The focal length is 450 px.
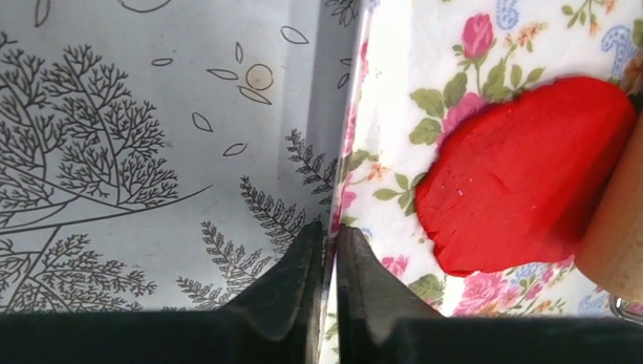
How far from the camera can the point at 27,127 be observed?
0.107 meters

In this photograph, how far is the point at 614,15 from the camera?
153 mm

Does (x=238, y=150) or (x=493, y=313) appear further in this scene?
(x=493, y=313)

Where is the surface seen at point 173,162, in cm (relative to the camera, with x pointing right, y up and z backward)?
(-4.0, 0.5, -12.3)

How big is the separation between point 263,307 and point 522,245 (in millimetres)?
146

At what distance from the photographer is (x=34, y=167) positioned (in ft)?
0.365

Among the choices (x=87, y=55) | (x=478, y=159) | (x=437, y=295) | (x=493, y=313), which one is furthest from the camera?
(x=493, y=313)

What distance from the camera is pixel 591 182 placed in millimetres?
183

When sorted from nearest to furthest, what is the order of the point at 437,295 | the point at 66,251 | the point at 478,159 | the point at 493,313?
the point at 66,251
the point at 478,159
the point at 437,295
the point at 493,313

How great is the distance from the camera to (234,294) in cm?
15.3

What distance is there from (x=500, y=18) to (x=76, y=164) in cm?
12.8

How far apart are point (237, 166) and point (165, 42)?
0.039 m

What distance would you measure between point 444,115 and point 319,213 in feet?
0.171

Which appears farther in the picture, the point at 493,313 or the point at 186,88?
the point at 493,313

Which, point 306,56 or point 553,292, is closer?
point 306,56

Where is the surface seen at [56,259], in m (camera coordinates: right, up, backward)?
(-0.072, -0.021, -0.124)

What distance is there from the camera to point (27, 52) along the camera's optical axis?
0.328 ft

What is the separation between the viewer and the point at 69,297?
0.430ft

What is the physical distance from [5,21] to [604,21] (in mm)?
176

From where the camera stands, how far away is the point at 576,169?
0.175 metres

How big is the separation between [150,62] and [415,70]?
0.074 m

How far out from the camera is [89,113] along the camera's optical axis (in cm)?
11.0

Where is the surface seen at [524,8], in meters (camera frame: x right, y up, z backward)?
(0.064, 0.054, -0.138)
